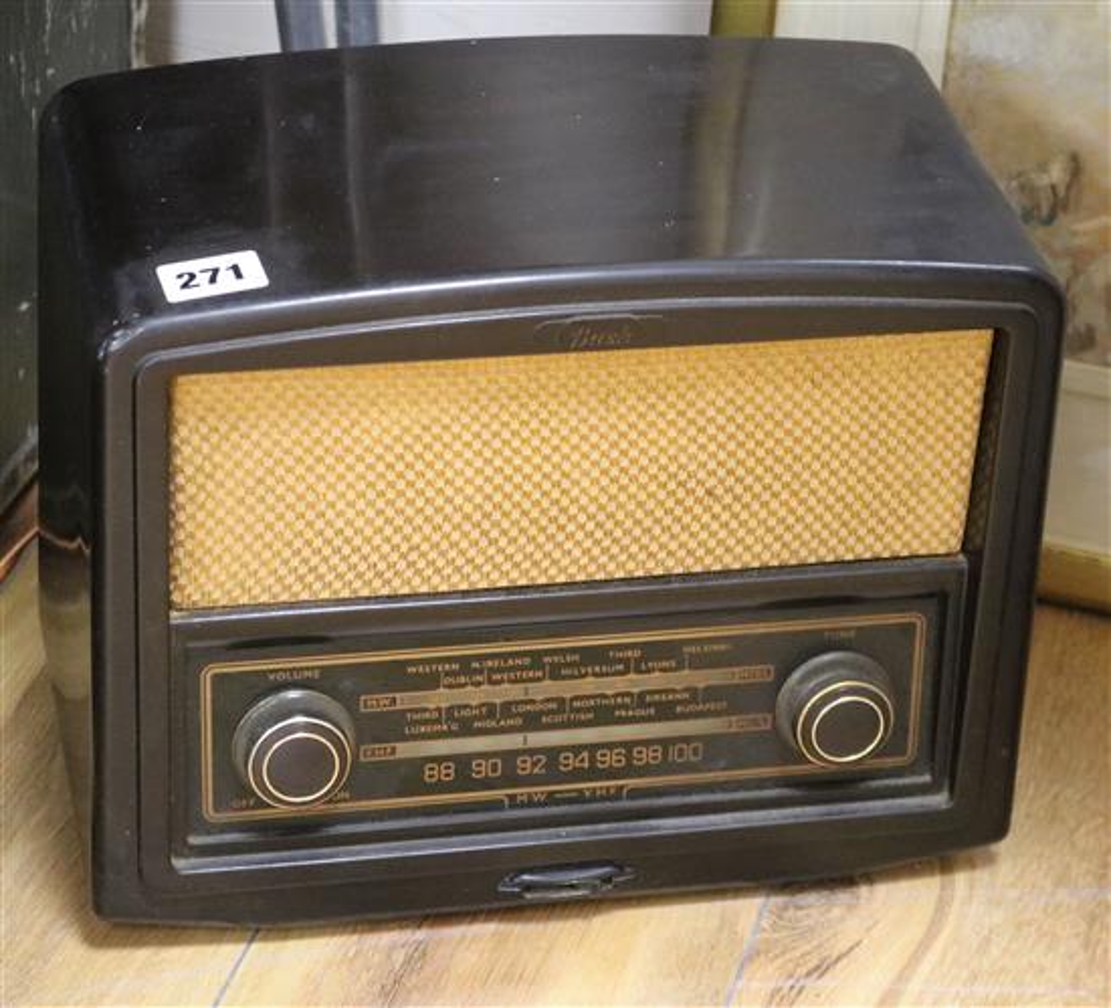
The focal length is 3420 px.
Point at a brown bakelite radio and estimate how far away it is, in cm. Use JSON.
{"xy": [528, 475], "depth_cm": 117.4}
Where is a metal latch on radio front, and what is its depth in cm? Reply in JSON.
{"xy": [566, 881], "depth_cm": 125.2}
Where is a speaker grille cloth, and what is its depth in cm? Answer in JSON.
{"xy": [570, 465], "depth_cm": 117.4}
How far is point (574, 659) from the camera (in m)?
1.21
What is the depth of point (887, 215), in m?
1.18
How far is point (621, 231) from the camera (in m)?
1.15
